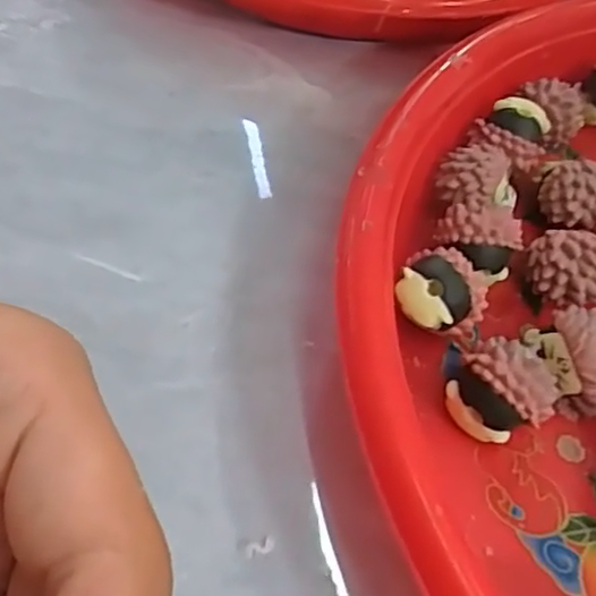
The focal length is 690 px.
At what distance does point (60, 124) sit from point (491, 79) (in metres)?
0.124

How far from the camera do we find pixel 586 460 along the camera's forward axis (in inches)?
6.35

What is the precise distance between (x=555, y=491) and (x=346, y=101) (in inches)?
4.79

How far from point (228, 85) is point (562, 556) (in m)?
0.152

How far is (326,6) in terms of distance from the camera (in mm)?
205

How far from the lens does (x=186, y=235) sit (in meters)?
0.181

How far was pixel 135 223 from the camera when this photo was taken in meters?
0.182

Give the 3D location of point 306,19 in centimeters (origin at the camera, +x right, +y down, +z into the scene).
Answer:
(0.3, -9.0, 21.5)

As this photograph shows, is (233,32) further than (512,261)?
Yes

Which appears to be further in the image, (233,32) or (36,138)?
(233,32)

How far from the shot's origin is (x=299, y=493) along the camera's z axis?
0.151 meters

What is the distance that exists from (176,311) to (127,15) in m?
0.116

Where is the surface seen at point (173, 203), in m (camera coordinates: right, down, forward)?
(-0.034, -0.026, 0.186)

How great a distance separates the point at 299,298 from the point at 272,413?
0.104ft

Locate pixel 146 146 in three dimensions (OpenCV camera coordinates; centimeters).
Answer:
(-4.4, -4.4, 19.5)

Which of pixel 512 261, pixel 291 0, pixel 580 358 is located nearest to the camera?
pixel 580 358

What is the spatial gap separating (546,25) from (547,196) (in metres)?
0.057

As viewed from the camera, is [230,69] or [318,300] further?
[230,69]

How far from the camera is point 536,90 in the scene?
7.72 inches

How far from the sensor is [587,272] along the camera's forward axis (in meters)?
0.168

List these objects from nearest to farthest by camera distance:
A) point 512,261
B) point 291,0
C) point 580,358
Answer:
point 580,358
point 512,261
point 291,0

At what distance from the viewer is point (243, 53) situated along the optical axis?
0.219m

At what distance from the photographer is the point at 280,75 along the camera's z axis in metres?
0.216
